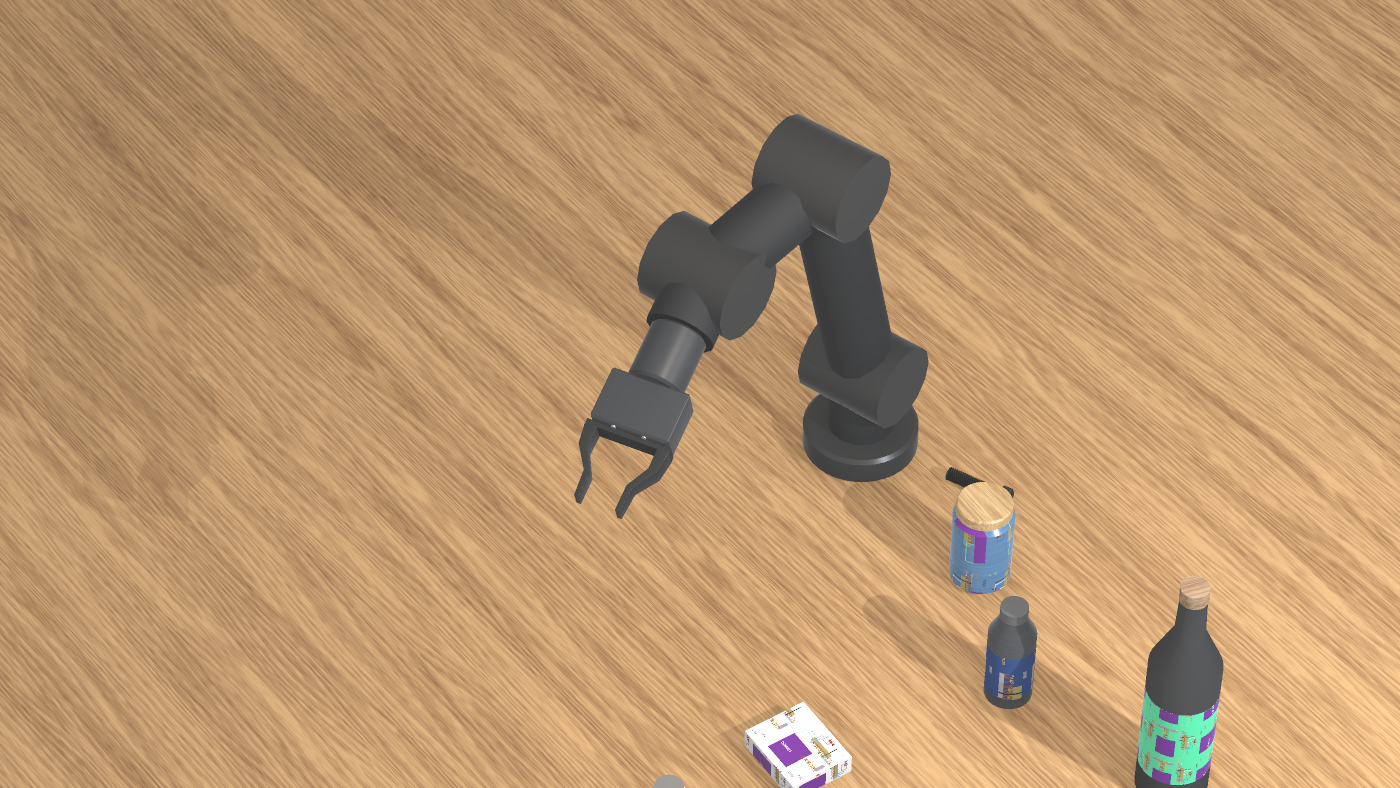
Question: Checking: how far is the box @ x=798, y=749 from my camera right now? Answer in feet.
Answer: around 15.1 feet

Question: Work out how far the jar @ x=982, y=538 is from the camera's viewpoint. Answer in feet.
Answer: around 15.5 feet

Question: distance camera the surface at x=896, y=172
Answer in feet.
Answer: around 17.3 feet

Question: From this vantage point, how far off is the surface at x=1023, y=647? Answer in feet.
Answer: around 15.1 feet

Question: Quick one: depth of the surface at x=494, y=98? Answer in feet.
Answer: around 17.5 feet

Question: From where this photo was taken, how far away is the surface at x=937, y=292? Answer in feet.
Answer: around 16.8 feet

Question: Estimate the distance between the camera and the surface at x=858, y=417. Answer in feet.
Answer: around 16.0 feet

